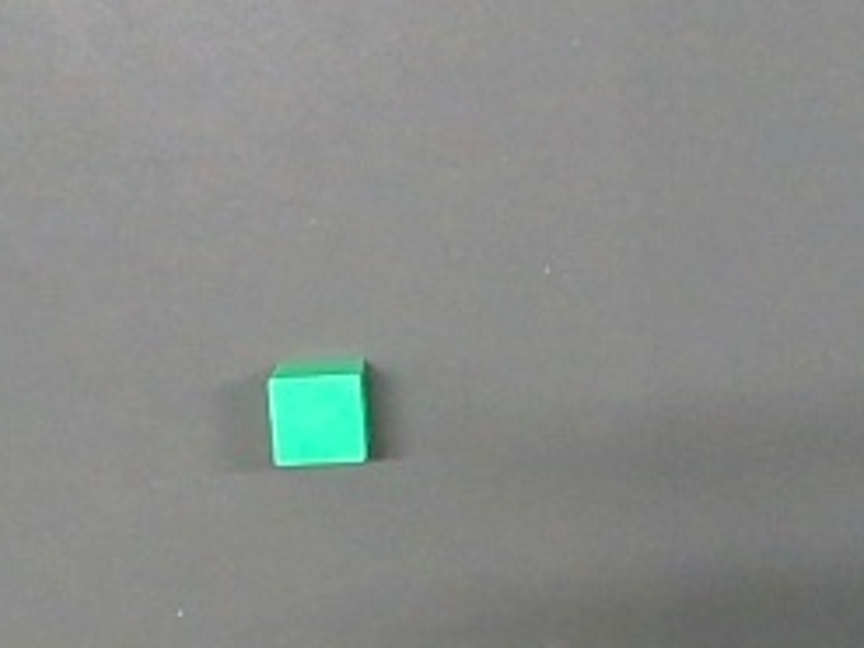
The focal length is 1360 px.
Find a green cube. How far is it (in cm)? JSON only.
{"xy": [316, 418], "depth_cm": 53.2}
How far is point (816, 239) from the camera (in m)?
0.542
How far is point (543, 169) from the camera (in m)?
0.540
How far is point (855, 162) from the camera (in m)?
0.536
